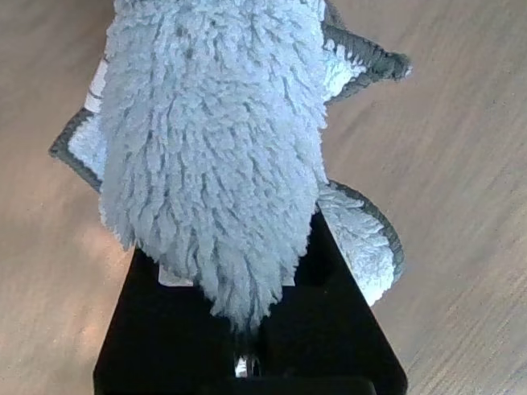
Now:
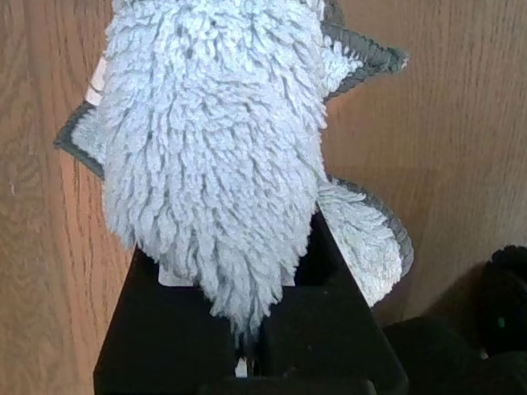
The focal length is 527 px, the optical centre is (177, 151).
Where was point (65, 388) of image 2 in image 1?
out of view
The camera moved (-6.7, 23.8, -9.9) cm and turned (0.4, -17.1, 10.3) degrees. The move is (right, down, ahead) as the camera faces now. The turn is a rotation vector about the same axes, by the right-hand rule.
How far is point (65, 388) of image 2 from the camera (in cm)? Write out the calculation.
In image 1: out of view, so can't triangulate
Estimated depth ≈ 62.2 cm
